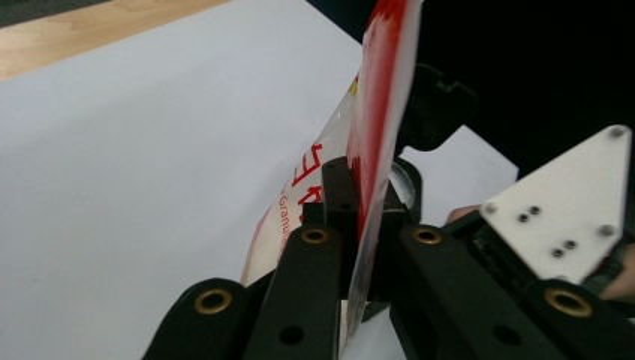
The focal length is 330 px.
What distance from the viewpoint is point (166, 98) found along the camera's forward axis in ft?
1.110

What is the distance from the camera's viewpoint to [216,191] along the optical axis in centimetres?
30.7

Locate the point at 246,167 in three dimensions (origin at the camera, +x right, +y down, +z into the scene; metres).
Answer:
(-0.073, -0.013, 0.334)

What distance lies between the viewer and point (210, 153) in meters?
0.325

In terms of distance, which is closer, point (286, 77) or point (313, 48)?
point (286, 77)

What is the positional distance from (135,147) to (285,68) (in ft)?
0.729

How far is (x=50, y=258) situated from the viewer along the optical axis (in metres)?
0.228

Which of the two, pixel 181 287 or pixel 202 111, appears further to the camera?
pixel 202 111

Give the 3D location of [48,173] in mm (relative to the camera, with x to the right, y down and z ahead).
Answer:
(-214, -6, 256)

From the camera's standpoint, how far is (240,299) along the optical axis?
0.197ft

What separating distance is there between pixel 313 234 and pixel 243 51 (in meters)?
0.398

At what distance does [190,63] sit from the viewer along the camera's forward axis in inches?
14.78

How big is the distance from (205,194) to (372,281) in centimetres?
24.8

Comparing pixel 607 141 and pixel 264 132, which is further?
pixel 264 132

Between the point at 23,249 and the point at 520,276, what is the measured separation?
32.1 centimetres

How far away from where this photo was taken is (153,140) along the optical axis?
1.009 feet

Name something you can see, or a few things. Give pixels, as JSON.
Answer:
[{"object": "thin red-and-clear pouch", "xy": [381, 81]}]

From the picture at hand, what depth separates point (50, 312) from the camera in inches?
8.39
